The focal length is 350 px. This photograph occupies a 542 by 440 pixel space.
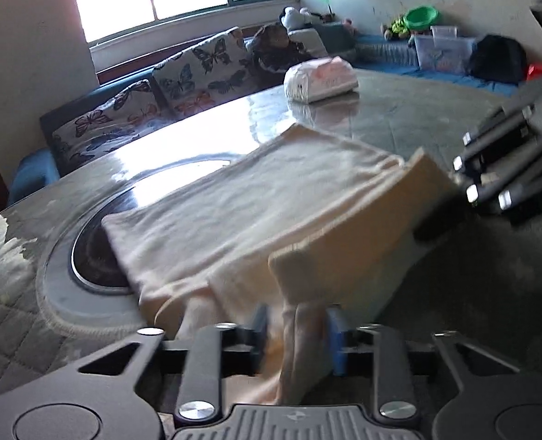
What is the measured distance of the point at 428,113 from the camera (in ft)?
1.513

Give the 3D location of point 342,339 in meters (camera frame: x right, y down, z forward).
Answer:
(0.023, 0.038, 0.104)

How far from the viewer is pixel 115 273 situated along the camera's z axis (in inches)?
11.46

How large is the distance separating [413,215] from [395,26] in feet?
8.391

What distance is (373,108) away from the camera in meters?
0.515

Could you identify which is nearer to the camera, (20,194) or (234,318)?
(234,318)

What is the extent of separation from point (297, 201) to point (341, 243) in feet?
0.465

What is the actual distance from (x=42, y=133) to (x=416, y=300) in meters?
2.076

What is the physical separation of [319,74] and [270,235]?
16.70 inches

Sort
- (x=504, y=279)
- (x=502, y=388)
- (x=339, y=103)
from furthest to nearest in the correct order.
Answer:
1. (x=339, y=103)
2. (x=504, y=279)
3. (x=502, y=388)

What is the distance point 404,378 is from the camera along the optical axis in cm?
6.9

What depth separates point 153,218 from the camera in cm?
34.9

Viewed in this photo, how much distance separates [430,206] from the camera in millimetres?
195

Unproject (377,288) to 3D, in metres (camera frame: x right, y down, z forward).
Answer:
(0.058, 0.038, 0.181)

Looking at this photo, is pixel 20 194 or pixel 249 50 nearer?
pixel 20 194

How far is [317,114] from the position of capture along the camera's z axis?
534 mm

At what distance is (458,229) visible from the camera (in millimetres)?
240
